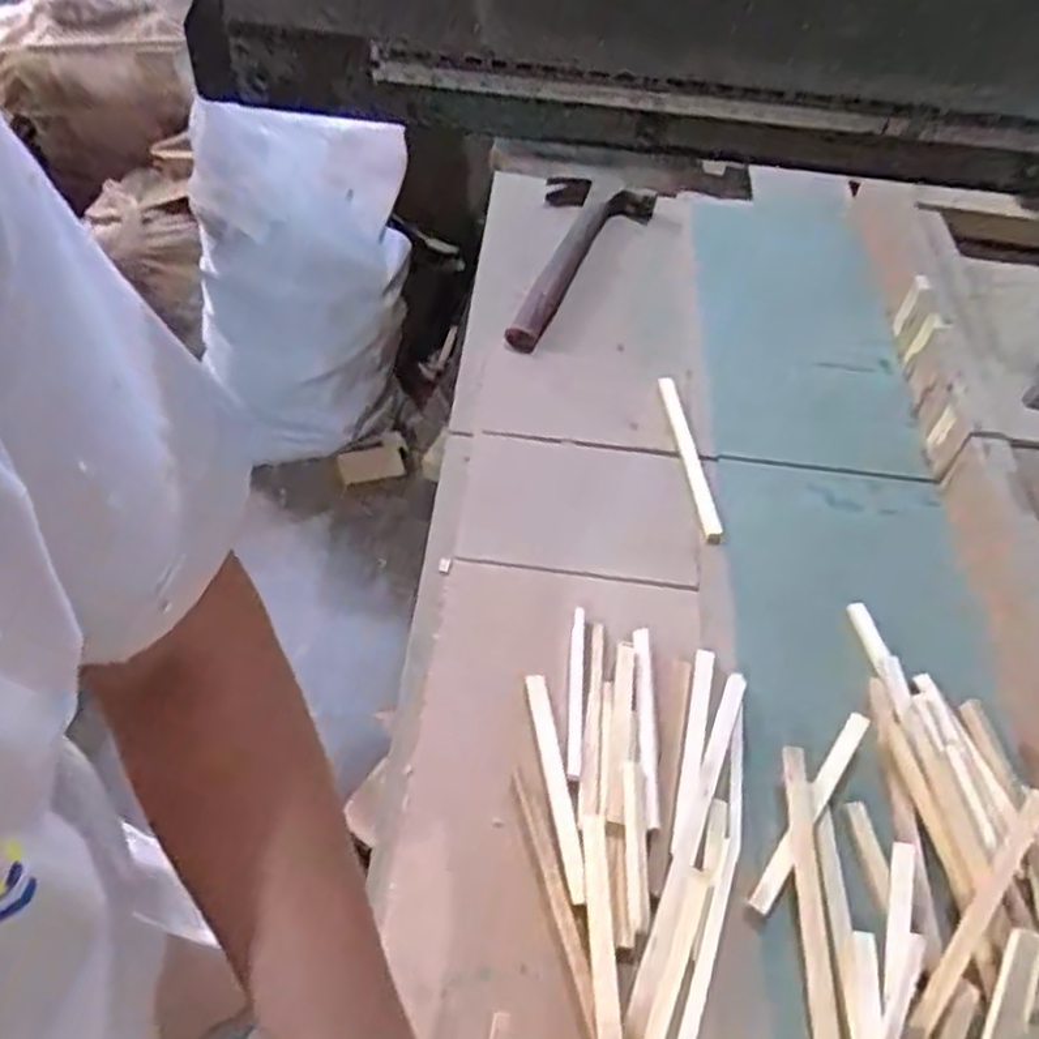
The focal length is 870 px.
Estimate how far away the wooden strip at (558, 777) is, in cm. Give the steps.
Edges: (532, 676), (583, 905)
Physical size ≈ 16.7 cm
Apparent size = √((583 − 532)² + (905 − 676)²) = 235 px
Distance from the camera = focal length × physical size / apparent size = 870 × 16.7 / 235 = 61.8 cm
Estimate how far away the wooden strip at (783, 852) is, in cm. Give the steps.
Edges: (862, 714), (755, 914)
Physical size ≈ 15.9 cm
Apparent size = √((862 − 755)² + (914 − 714)²) = 227 px
Distance from the camera = focal length × physical size / apparent size = 870 × 15.9 / 227 = 60.9 cm
